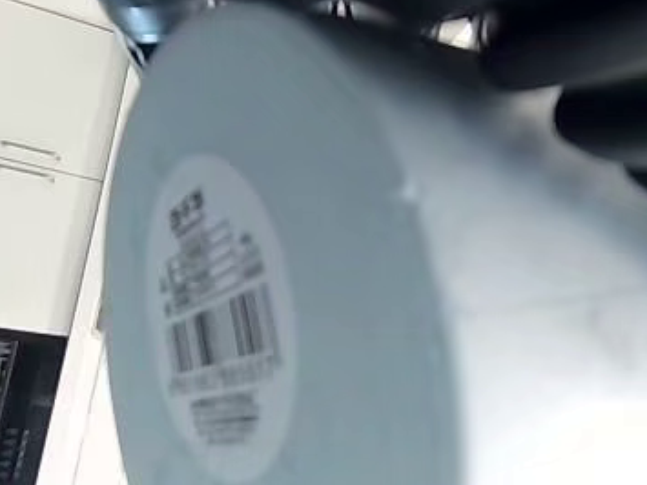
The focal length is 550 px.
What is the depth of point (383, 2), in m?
0.068
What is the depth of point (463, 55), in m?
0.069
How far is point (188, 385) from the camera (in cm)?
8.0
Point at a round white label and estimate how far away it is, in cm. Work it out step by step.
Position in the image: (221, 310)
Edge pixels: (198, 155), (245, 481)
Apparent span = √((245 − 198)² + (481 − 155)²) = 329 px
Physical span ≈ 4.3 cm
Distance = focal length × physical span ÷ apparent span = 550 × 4.3 ÷ 329 = 7.2 cm
